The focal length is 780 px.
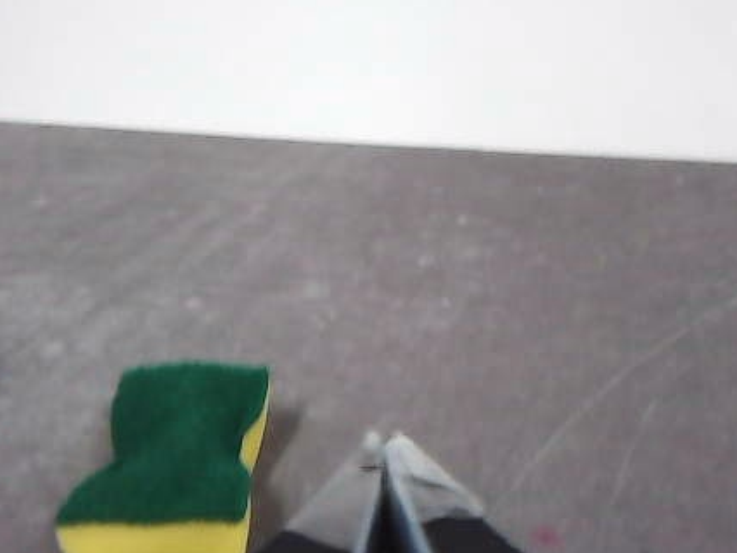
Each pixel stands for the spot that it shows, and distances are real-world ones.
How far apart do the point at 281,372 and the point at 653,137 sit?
0.487 meters

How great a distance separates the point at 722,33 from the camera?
68.9 centimetres

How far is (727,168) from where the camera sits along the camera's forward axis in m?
0.710

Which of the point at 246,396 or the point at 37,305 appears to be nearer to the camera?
the point at 246,396

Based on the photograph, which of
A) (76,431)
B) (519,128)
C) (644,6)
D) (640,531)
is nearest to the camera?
(640,531)

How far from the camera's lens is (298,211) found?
2.049ft

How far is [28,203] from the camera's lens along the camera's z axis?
0.646 metres

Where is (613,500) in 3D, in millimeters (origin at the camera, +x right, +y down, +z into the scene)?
(102, 93, 320)

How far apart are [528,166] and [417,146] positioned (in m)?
0.120

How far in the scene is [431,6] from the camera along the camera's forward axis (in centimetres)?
73.3

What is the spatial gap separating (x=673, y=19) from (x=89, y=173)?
536mm

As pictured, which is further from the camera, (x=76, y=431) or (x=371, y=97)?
(x=371, y=97)

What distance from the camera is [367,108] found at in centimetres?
78.6

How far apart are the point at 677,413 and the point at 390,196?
1.118 feet

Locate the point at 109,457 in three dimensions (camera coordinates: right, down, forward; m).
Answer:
(-0.116, 0.082, 0.352)

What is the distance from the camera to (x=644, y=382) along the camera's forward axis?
39.7 cm

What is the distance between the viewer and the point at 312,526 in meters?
0.096

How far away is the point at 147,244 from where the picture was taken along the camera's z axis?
56.6 centimetres

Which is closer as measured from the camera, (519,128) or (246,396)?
(246,396)

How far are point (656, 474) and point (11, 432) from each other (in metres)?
0.295

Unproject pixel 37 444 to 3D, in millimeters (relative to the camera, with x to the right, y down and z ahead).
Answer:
(-152, 78, 361)

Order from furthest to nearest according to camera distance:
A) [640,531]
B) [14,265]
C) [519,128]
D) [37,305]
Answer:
[519,128] → [14,265] → [37,305] → [640,531]

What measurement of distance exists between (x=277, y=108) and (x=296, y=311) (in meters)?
0.390
